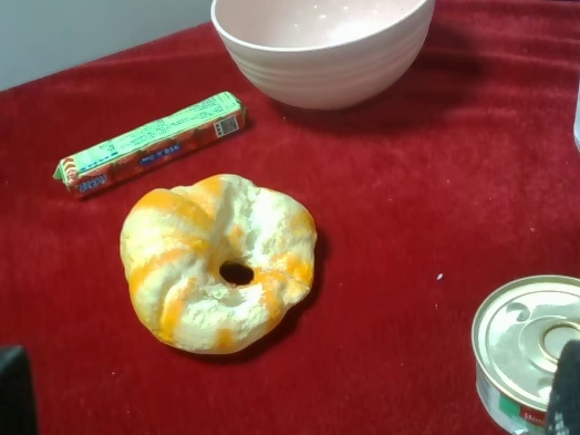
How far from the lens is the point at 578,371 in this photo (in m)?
0.10

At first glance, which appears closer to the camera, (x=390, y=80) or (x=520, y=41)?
(x=390, y=80)

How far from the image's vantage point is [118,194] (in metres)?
0.44

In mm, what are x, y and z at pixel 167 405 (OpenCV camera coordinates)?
(-59, 91, 324)

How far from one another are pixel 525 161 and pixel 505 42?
0.13m

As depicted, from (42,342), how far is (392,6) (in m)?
0.33

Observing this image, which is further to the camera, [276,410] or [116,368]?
[116,368]

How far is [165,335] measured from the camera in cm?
33.1

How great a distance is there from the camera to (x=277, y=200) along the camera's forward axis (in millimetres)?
364

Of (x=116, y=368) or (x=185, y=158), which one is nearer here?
(x=116, y=368)

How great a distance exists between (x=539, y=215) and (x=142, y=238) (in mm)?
211

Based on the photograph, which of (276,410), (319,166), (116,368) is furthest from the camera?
(319,166)

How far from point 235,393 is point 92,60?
1.223ft

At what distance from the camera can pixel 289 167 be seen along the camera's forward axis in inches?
16.96

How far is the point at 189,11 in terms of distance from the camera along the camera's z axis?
1.938 feet

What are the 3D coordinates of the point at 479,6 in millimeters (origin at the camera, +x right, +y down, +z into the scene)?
(145, -162, 524)

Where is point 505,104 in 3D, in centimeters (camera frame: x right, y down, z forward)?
(13.7, -7.2, 43.5)

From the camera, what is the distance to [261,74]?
1.399 ft

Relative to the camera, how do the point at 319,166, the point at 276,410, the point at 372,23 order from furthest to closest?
the point at 372,23, the point at 319,166, the point at 276,410

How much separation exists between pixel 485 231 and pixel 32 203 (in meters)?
0.29

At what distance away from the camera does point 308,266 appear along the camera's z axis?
0.35 m

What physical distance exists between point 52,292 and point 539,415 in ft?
1.11

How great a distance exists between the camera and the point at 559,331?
0.905 feet
